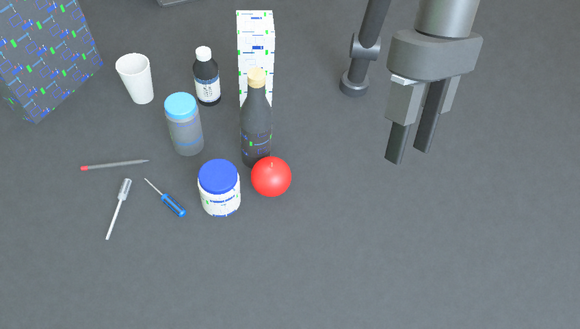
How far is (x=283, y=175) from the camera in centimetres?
73.4

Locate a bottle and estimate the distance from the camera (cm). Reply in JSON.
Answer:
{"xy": [206, 77], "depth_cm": 82.4}

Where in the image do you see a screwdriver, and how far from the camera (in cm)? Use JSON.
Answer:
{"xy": [121, 198], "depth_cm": 73.8}

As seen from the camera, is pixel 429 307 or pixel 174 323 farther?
pixel 429 307

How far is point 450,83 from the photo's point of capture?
16.33 inches

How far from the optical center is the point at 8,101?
2.616 ft

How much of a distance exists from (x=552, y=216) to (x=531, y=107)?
0.305 meters

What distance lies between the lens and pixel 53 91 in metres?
0.838

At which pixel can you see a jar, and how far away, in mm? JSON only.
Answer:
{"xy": [184, 123], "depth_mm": 727}

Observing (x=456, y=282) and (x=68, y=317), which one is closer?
(x=68, y=317)

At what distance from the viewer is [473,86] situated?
99.8 centimetres

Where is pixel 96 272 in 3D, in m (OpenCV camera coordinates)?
(-0.325, 0.181, 0.672)

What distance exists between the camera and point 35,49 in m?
0.758

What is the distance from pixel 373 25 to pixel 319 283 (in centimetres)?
49.6

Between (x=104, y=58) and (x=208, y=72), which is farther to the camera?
(x=104, y=58)

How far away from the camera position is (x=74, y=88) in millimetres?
888

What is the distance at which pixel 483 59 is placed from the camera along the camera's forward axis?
1060mm

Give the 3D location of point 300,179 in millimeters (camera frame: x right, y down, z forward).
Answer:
(21, 30, 806)

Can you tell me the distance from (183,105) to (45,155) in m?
0.315

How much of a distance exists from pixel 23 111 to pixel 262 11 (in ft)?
1.709
